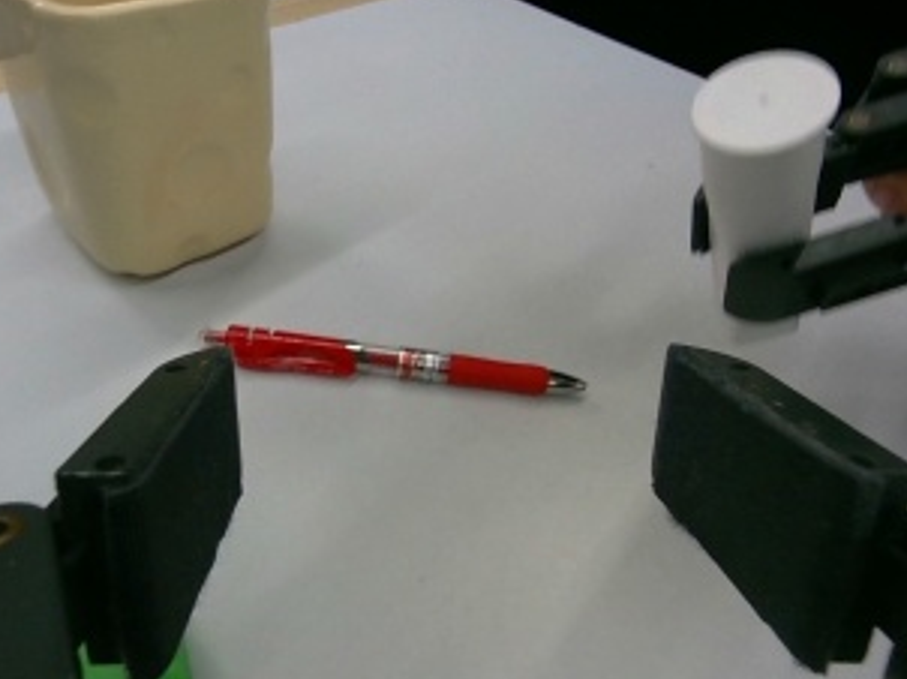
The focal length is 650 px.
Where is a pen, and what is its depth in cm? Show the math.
Position in the image: (283, 350)
Edges: (204, 341), (583, 388)
Apparent size = sqrt((583 - 204)^2 + (388 - 341)^2) = 382 px
Real size: about 14.7 cm
Depth = focal length * real size / apparent size = 650 * 14.7 / 382 = 25.0 cm
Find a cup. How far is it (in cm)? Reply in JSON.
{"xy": [133, 58], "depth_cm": 20.5}
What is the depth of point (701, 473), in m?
0.091
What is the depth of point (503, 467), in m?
0.232
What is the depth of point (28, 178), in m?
0.319
